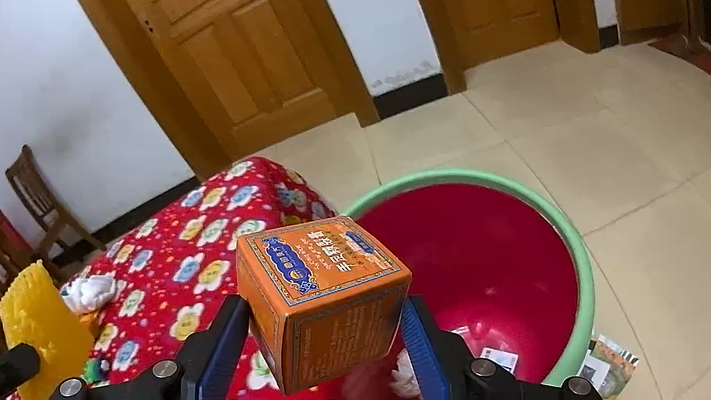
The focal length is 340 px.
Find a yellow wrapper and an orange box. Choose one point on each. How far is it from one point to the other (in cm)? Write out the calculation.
Yellow wrapper: pixel (61, 333), depth: about 14.7 cm
Orange box: pixel (324, 290), depth: about 10.0 cm
Offset in the image plane: about 16.5 cm
Depth offset = 14.7 - 10.0 = 4.7 cm
Straight-line distance = sqrt(offset in the image plane^2 + depth offset^2) = sqrt(16.5^2 + 4.7^2) = 17.2 cm
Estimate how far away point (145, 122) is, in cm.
149.7
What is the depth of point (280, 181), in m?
0.455
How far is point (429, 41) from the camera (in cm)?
130.2
